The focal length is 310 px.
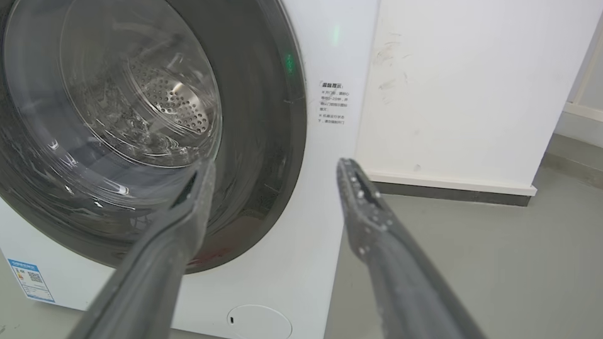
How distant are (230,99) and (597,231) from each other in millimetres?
1179

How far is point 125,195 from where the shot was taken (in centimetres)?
42.5

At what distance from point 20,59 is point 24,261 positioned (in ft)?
1.30

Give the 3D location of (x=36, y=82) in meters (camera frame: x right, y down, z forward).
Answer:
(-0.361, -0.119, 0.378)

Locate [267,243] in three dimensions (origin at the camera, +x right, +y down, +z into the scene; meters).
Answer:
(-0.050, 0.105, 0.448)

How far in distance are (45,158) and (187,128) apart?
212 mm

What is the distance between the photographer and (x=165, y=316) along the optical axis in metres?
0.07

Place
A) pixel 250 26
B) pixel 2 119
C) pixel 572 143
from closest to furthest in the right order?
pixel 250 26 < pixel 2 119 < pixel 572 143

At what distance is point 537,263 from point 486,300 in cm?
22.5

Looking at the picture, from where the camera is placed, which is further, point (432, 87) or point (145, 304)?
point (432, 87)

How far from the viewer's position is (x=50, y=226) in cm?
42.3

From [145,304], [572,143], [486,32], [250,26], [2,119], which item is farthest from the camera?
[572,143]

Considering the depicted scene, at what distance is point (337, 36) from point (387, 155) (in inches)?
29.92

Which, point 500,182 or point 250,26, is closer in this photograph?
point 250,26

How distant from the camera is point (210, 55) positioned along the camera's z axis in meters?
0.30

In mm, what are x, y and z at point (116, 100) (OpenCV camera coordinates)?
(-270, -100, 422)

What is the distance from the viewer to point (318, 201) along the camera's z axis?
1.328 ft

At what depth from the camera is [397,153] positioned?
1.02 m

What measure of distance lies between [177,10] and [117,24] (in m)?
0.14

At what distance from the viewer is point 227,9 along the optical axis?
0.26 metres

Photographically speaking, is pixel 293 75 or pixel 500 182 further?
pixel 500 182

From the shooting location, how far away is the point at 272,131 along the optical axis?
1.024 ft

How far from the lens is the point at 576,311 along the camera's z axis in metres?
0.73
